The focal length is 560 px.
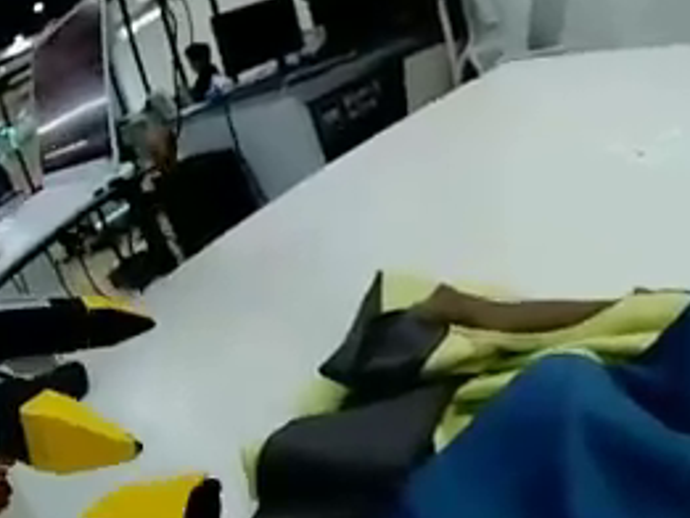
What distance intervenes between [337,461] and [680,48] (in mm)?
1004

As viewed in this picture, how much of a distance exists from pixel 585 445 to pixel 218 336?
1.185 feet

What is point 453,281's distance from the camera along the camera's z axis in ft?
1.372

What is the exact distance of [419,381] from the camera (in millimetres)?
290

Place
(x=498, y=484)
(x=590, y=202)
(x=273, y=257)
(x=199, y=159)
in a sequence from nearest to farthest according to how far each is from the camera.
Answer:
(x=498, y=484) → (x=590, y=202) → (x=273, y=257) → (x=199, y=159)

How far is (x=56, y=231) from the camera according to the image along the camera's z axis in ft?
2.118

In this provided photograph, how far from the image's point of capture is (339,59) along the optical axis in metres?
2.463

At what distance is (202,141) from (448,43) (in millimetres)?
1335

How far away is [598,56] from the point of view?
38.65 inches

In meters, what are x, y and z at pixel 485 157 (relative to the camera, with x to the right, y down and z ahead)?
(0.164, -0.121, 0.638)

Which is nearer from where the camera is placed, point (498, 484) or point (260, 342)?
point (498, 484)

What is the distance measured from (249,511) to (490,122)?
639mm

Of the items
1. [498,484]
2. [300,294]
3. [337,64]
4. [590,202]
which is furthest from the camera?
[337,64]

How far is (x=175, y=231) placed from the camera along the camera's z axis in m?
2.926

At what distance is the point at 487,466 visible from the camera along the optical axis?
20.9 centimetres

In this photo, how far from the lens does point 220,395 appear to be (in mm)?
401

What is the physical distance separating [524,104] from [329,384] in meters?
0.611

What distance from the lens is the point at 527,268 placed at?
393 mm

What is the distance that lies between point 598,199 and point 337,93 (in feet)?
6.517

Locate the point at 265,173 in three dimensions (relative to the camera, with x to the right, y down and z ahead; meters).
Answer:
(-0.380, -0.387, 2.570)

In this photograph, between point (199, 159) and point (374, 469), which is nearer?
point (374, 469)

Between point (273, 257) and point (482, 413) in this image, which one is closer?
point (482, 413)

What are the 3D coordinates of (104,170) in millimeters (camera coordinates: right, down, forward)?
(-328, -109, 690)
